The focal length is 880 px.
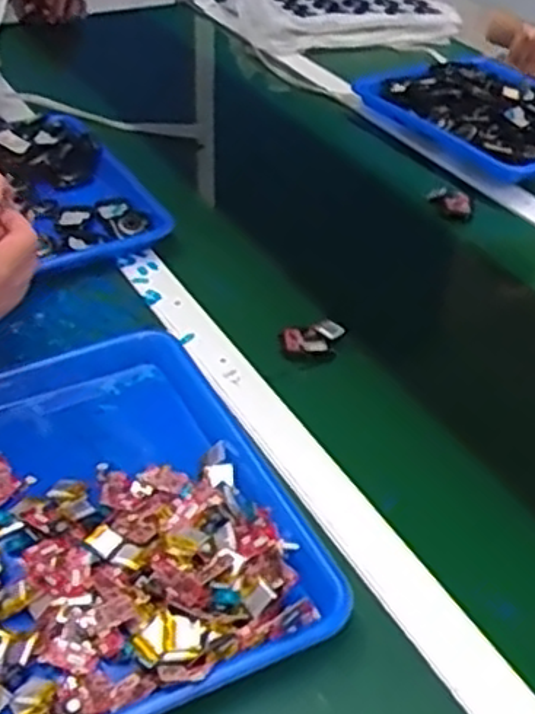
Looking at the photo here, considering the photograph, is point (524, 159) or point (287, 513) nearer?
point (287, 513)

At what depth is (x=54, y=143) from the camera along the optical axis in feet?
3.311

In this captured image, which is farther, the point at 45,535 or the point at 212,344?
the point at 212,344

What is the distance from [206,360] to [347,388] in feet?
0.401

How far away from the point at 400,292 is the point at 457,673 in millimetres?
805

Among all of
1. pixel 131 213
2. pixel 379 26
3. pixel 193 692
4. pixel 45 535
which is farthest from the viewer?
pixel 379 26

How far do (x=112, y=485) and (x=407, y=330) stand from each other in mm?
728

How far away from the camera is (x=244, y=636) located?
0.523 metres

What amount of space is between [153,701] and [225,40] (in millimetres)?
1262

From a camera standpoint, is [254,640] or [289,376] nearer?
[254,640]

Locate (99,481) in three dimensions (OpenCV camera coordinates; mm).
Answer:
(-117, 87, 626)

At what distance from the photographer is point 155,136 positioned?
4.016 ft

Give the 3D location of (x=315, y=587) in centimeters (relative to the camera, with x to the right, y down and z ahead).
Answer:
(3.0, 14.2, 54.4)

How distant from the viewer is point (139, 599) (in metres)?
0.537

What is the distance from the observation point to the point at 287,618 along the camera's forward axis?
0.523 metres

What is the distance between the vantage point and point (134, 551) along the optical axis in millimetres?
569

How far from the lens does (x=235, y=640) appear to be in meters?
0.519

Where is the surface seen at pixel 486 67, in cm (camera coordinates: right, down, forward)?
(28.9, -38.3, 114.8)

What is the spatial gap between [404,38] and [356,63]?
0.269ft

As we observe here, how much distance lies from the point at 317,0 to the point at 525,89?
450 millimetres

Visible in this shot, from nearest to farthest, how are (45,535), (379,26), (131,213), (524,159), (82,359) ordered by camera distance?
(45,535), (82,359), (131,213), (524,159), (379,26)

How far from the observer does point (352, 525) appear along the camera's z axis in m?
0.626

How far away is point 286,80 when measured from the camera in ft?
4.436
